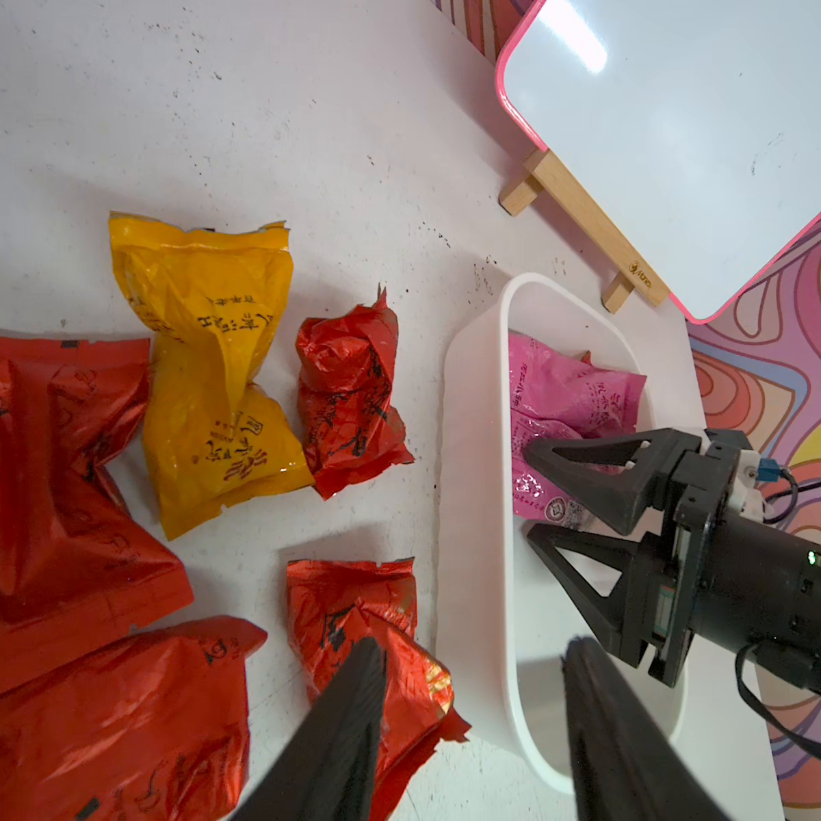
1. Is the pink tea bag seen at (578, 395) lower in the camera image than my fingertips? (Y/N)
N
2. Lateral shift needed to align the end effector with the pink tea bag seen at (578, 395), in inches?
right by 2.8 in
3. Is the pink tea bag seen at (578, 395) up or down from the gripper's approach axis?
down
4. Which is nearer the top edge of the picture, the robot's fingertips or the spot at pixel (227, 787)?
the robot's fingertips
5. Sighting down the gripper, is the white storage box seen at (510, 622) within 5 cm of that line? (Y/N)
N
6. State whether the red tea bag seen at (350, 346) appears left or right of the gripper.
left
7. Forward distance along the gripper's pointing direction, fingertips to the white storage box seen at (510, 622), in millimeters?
around 73 mm
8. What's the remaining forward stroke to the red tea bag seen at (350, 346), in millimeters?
around 120 mm
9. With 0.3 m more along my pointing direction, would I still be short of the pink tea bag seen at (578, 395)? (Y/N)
N
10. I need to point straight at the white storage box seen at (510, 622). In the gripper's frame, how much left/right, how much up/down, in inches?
right by 0.6 in, down by 3.1 in
